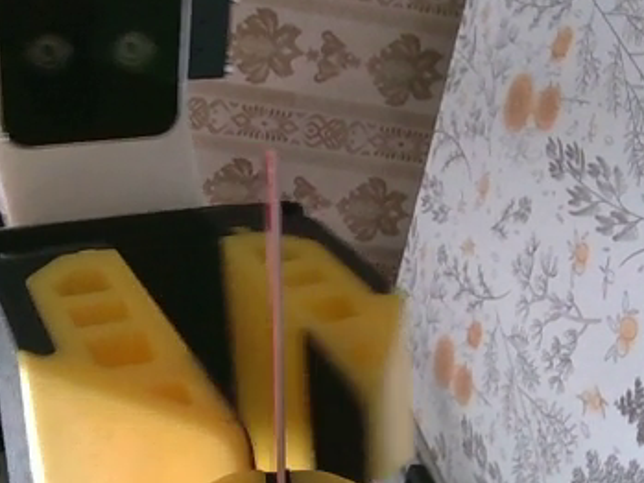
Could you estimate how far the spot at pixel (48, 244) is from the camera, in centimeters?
15.5
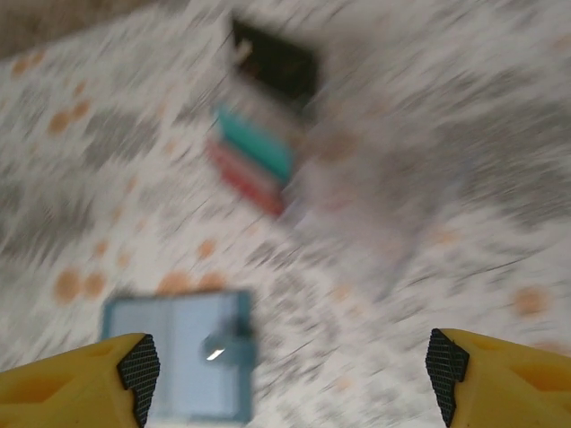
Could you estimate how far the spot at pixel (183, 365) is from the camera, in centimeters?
30.1
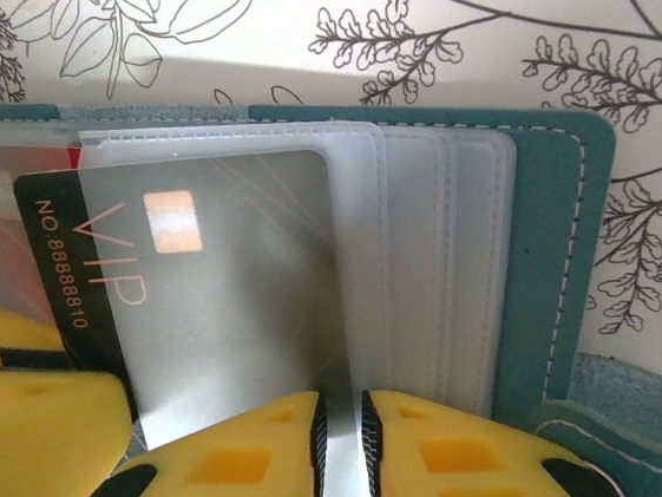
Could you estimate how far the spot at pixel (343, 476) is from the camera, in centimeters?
10.3
